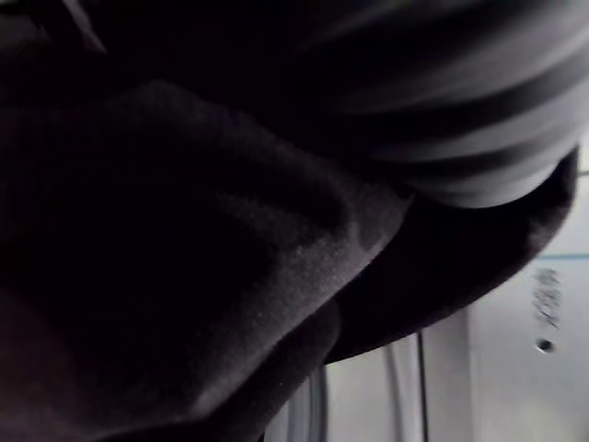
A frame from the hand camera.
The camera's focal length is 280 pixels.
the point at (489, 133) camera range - 6.1 cm
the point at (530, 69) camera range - 4.9 cm
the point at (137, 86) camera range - 6.5 cm
